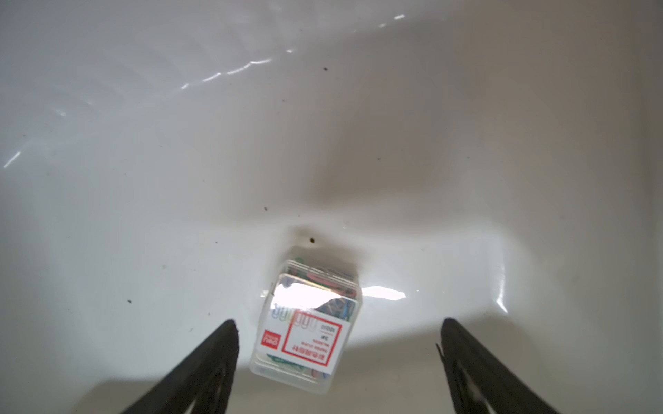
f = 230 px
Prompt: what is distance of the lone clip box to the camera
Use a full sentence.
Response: Judging by eye, the lone clip box is 137 mm from the camera.

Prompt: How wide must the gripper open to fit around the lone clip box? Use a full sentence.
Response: A grasp on the lone clip box requires a jaw opening of about 53 mm.

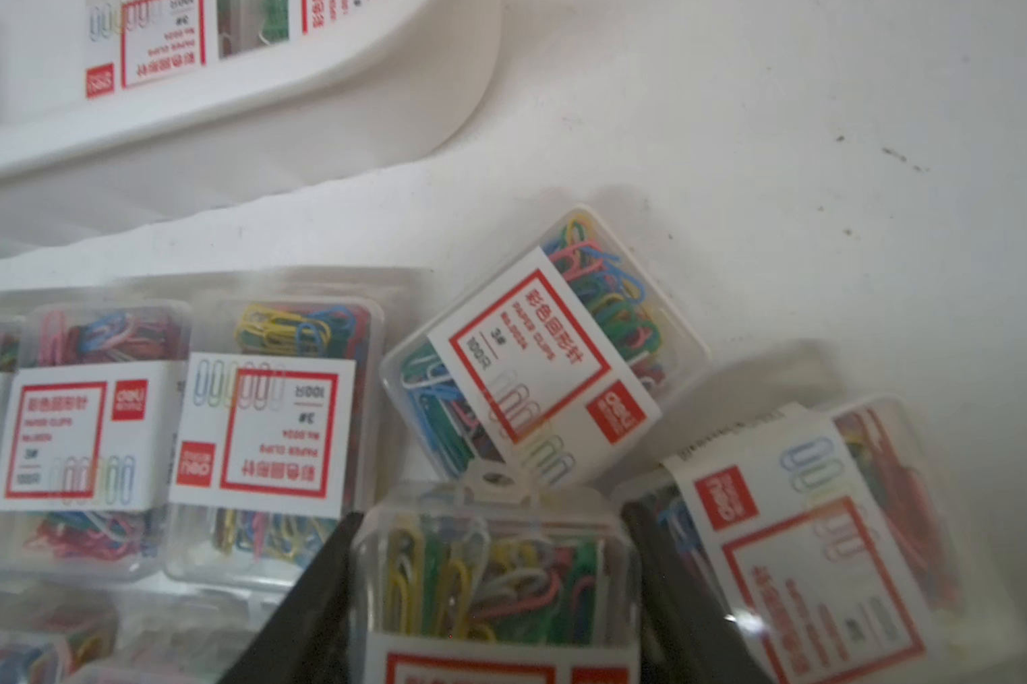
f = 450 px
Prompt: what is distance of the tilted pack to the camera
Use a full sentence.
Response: Judging by eye, the tilted pack is 112 mm from the camera.

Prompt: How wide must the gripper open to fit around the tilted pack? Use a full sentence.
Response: A grasp on the tilted pack requires a jaw opening of about 69 mm.

